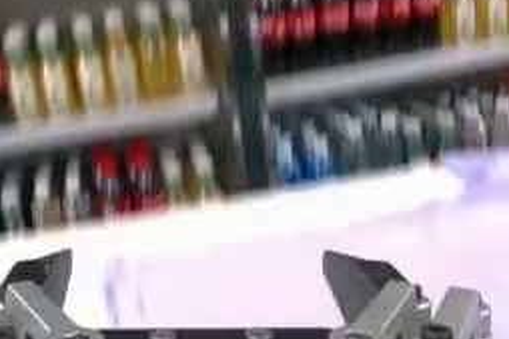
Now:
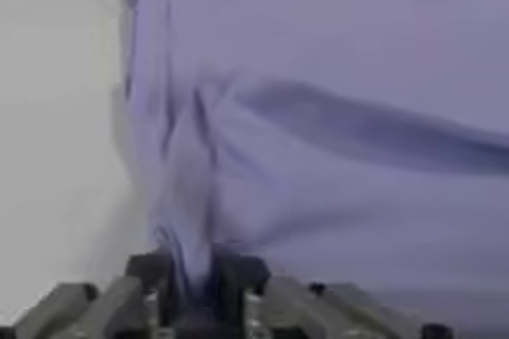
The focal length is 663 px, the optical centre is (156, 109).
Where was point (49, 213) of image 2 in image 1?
out of view
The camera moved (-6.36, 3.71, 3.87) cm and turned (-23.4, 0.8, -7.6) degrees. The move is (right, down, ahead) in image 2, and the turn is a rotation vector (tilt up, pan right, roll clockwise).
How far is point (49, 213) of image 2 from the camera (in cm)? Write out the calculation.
In image 1: out of view, so can't triangulate
Estimated depth ~ 26.7 cm
